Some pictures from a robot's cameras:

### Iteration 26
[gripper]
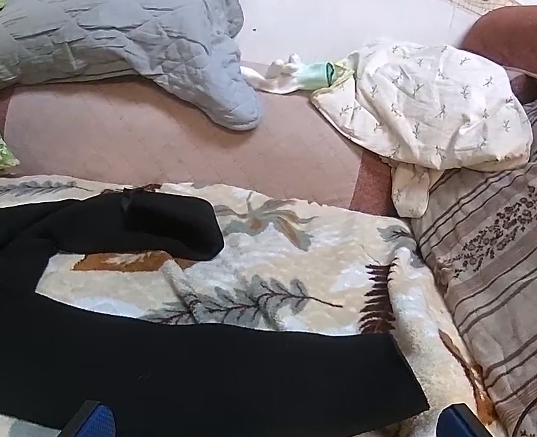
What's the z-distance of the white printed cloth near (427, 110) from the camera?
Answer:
Around 56.1 cm.
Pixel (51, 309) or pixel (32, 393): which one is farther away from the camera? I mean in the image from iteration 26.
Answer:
Pixel (51, 309).

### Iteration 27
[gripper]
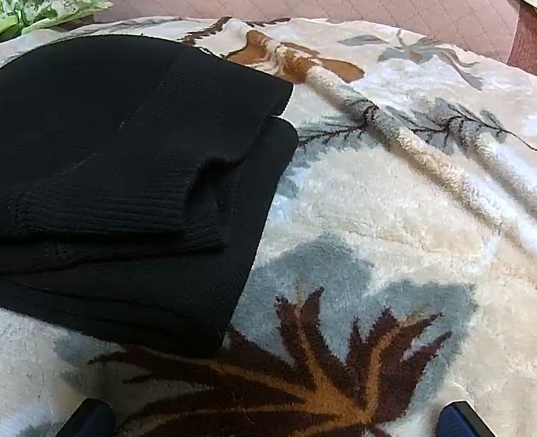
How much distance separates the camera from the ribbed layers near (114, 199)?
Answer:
I'd say 10.1 cm.
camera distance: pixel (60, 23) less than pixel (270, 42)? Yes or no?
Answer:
no
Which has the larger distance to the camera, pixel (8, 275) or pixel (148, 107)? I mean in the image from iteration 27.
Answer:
That would be pixel (148, 107).
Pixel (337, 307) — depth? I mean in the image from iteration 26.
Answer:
Roughly 36.5 cm.
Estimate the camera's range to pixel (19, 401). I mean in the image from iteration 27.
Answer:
9.6 cm or so.
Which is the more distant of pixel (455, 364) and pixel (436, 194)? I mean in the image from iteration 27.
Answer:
Pixel (436, 194) sits farther back.
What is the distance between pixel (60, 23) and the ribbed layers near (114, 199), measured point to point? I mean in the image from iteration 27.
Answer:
Approximately 49.9 cm.
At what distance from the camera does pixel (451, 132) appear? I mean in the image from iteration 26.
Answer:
About 53.6 cm.
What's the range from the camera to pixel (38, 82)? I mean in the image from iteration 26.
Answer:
Approximately 56.6 cm.
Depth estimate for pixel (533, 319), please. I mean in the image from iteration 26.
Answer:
Pixel (533, 319) sits about 29.9 cm away.
